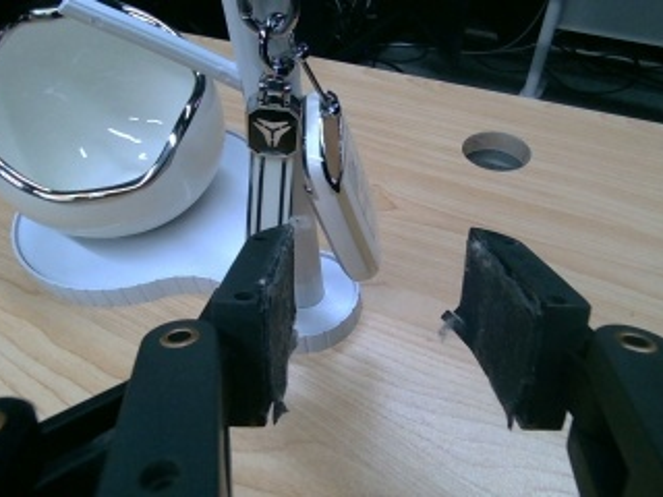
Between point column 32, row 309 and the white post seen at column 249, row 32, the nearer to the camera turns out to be the white post seen at column 249, row 32.
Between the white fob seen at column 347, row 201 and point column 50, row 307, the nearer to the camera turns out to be the white fob seen at column 347, row 201.
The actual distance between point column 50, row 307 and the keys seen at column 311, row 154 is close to 21 centimeters.
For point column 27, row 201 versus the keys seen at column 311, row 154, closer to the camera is the keys seen at column 311, row 154.
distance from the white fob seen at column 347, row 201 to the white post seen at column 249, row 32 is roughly 6 centimeters
